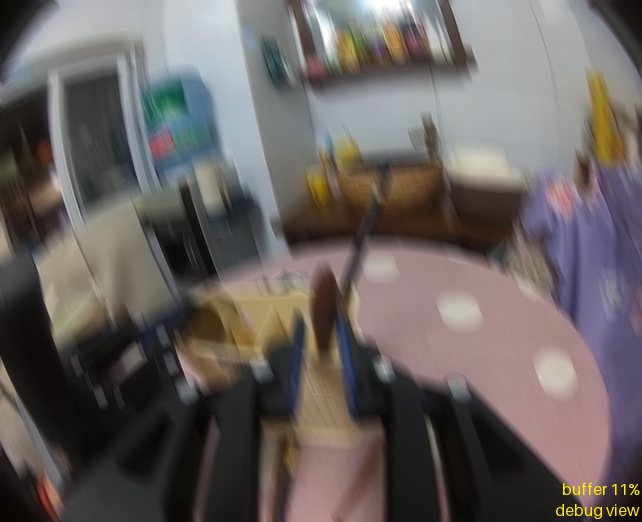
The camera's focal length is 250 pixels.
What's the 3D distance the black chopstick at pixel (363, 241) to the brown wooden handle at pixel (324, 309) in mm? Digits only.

67

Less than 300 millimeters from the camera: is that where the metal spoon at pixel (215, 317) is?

Yes.

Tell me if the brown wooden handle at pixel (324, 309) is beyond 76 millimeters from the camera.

Yes.

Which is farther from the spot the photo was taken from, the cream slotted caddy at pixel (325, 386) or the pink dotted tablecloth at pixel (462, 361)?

pink dotted tablecloth

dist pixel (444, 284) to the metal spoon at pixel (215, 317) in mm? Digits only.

369

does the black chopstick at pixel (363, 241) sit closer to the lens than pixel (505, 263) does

Yes.

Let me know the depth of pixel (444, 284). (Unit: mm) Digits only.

397

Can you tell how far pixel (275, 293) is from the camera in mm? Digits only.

201

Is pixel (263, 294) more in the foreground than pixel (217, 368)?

No.

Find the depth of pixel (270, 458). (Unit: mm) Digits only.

192

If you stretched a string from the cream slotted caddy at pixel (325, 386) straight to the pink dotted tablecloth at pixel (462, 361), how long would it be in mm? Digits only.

211

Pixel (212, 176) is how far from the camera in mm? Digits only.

691

